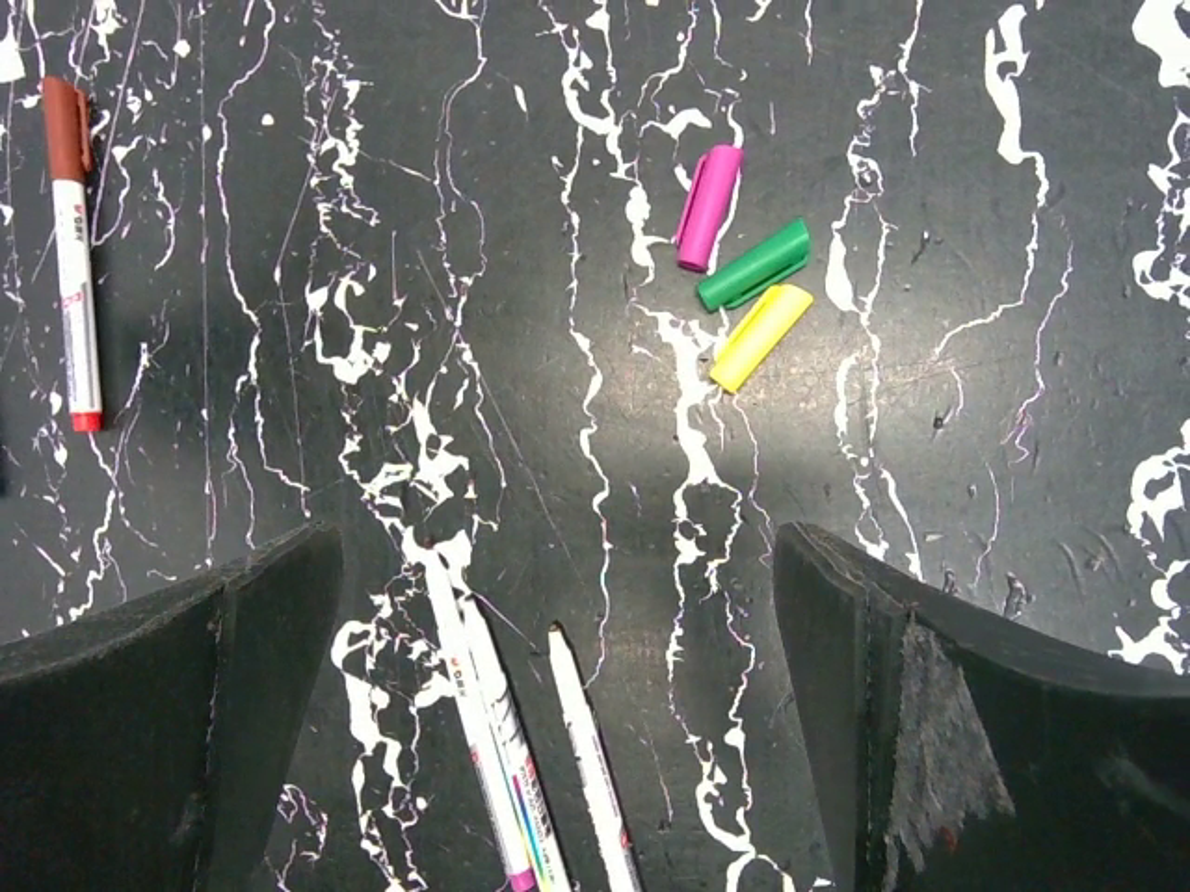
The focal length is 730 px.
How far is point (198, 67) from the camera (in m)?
0.289
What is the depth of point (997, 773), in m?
0.070
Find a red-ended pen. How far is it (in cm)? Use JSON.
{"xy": [67, 134], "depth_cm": 28.7}
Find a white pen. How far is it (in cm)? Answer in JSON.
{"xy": [577, 710], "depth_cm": 26.1}
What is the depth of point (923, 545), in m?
0.250
